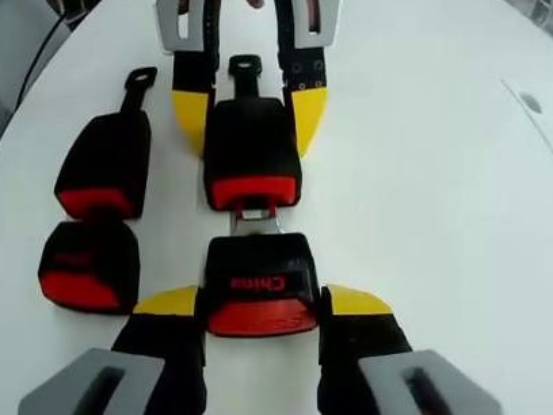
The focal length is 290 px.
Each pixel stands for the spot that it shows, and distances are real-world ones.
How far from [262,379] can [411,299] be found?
0.090m

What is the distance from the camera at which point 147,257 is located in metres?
0.148

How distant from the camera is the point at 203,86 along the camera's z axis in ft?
0.455

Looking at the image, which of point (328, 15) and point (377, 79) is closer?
point (328, 15)

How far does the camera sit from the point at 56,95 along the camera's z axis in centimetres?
21.6

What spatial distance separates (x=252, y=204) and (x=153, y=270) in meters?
0.066

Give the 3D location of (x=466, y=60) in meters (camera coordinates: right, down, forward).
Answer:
(0.275, -0.191, 0.300)

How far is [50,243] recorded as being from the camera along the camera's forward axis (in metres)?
0.113

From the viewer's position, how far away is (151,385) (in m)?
0.053

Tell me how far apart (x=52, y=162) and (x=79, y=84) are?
0.107m

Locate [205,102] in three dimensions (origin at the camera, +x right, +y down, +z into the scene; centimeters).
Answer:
(-3.8, -5.7, 14.6)

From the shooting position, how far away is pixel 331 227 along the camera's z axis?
165 mm

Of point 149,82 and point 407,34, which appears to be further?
point 407,34

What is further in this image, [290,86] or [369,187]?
[369,187]

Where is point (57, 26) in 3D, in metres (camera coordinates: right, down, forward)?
(-0.309, -0.247, 0.257)

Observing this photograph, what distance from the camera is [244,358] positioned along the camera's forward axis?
12.7 centimetres

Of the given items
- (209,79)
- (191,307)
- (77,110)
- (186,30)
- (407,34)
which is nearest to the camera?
(191,307)

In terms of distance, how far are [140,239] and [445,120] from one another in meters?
0.263

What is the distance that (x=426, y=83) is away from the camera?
0.827 feet

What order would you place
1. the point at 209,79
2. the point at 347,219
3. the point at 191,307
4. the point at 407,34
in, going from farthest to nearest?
the point at 407,34, the point at 347,219, the point at 209,79, the point at 191,307

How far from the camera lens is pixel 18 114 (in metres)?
0.201

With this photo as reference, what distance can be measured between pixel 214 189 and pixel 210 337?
76 mm

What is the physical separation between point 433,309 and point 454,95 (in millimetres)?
227
